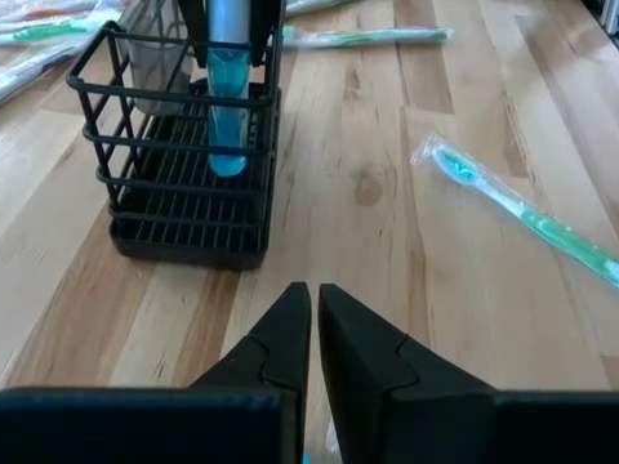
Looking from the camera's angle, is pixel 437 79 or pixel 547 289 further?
pixel 437 79

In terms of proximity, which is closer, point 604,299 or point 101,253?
point 101,253

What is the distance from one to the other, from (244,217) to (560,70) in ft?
1.164

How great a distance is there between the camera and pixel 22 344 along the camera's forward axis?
0.574ft

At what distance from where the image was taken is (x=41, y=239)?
212 mm

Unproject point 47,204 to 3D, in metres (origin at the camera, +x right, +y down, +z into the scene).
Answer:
(-0.151, -0.016, 0.227)

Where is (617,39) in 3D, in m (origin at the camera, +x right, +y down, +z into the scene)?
(0.320, -0.201, 0.466)

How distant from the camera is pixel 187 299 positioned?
0.202 meters

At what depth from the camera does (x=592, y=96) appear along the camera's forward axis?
1.260 ft

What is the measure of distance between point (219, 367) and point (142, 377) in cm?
13.3

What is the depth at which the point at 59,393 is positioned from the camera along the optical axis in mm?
34

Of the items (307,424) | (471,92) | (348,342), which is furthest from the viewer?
(471,92)

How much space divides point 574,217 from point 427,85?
0.514 feet

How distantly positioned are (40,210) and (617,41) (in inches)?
21.90

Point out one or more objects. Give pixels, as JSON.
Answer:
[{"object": "blue tube", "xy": [227, 116]}, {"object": "black wire caddy", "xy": [186, 168]}]

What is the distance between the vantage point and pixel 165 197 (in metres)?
0.226

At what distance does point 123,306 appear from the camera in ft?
0.639

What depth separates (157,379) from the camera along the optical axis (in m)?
0.176
